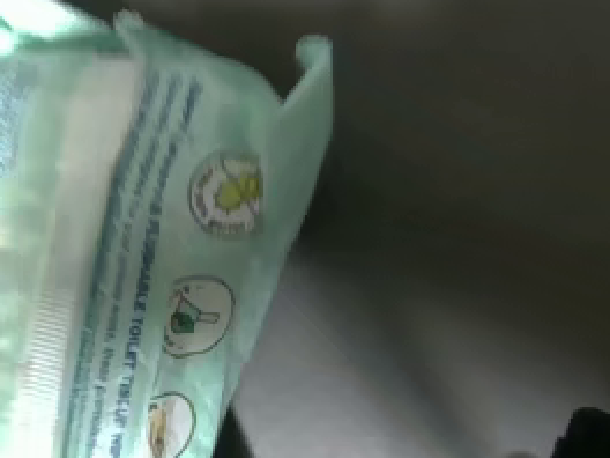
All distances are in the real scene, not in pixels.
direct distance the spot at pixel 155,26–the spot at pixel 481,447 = 9 cm
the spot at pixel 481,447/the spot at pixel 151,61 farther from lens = the spot at pixel 481,447
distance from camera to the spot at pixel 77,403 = 11 cm
